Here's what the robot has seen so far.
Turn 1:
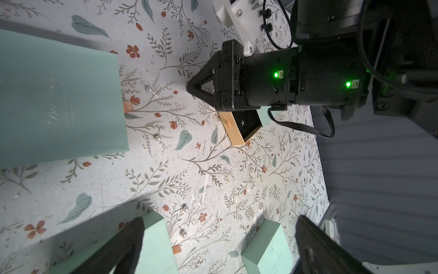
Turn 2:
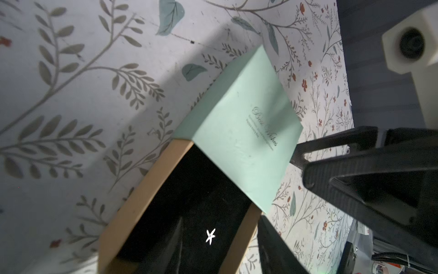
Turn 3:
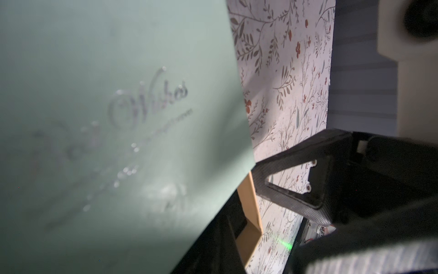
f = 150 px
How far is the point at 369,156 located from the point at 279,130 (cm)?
9.9 centimeters

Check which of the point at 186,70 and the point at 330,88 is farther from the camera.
the point at 330,88

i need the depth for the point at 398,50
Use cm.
7.2 centimeters

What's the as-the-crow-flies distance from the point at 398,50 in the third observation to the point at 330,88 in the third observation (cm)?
40.6 centimeters

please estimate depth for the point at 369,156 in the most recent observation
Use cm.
9.6 centimeters

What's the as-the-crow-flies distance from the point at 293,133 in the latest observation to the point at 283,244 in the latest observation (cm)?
20.4 centimeters

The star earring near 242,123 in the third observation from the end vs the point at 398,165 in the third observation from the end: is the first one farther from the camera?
nope

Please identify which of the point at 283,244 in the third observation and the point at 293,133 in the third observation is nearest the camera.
the point at 293,133 in the third observation

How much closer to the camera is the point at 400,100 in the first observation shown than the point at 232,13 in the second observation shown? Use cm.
4.5 centimeters

